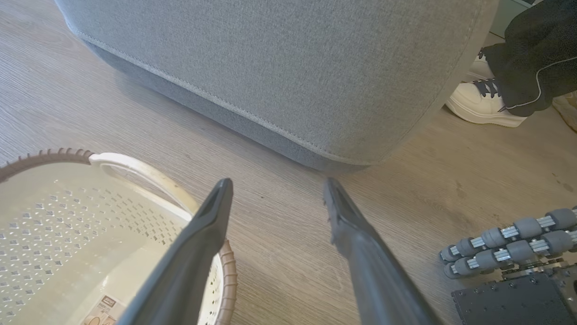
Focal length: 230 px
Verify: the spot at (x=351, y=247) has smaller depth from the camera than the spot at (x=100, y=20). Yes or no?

yes

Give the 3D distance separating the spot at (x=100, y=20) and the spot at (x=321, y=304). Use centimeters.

about 47.6 centimeters

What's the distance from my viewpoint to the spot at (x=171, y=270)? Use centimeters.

about 6.3 centimeters

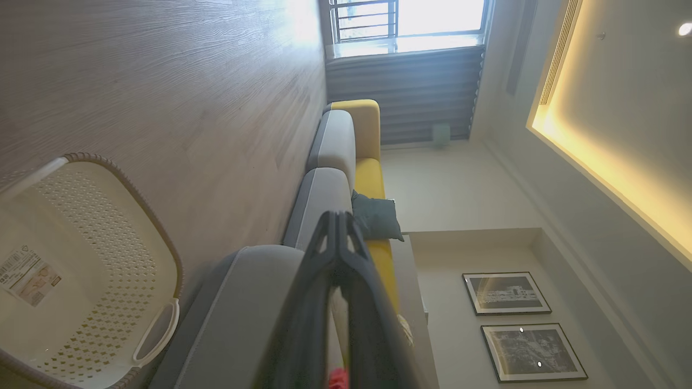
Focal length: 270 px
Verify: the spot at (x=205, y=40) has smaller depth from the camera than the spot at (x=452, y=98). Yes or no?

yes

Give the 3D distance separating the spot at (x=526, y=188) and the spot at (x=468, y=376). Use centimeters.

about 197.0 centimeters

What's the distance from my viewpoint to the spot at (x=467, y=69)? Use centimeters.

about 323.2 centimeters

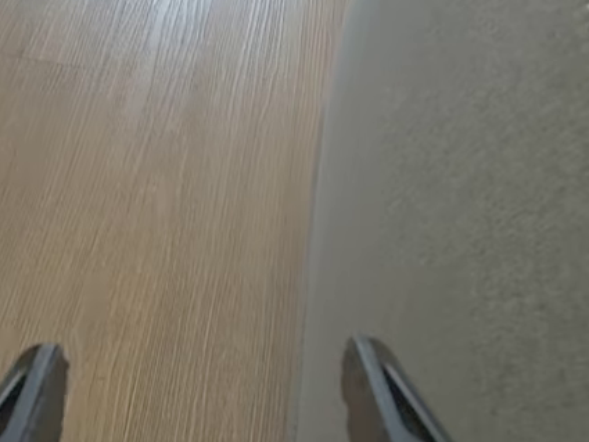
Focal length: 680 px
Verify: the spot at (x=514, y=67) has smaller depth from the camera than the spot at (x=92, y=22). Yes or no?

yes

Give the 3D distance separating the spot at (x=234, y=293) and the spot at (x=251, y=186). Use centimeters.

about 10.3 centimeters

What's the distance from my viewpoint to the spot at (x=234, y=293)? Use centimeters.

about 49.2 centimeters

